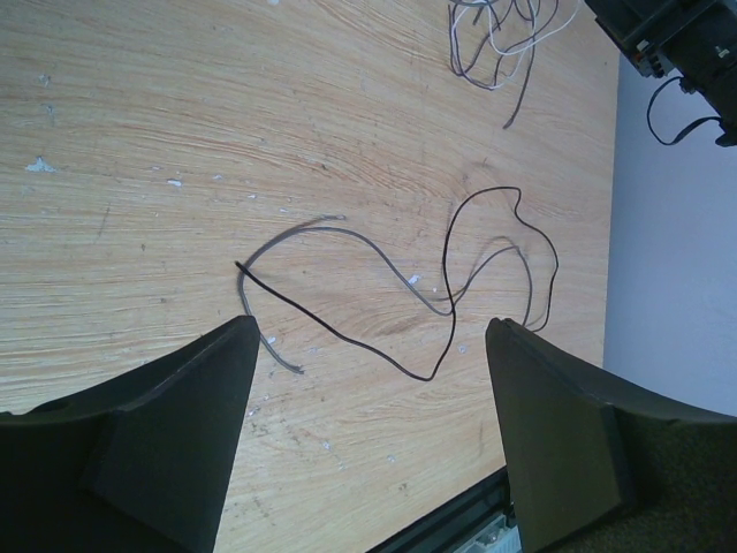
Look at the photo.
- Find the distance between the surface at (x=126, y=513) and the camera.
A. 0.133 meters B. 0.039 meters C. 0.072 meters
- C
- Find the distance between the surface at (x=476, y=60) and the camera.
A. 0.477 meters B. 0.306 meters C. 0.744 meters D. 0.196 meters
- A
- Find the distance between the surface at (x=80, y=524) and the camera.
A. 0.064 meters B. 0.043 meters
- A
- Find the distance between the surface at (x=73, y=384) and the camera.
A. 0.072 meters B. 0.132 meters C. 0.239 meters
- C
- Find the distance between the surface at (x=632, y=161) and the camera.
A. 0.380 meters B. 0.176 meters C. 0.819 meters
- C
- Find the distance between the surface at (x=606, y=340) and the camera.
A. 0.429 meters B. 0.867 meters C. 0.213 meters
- B
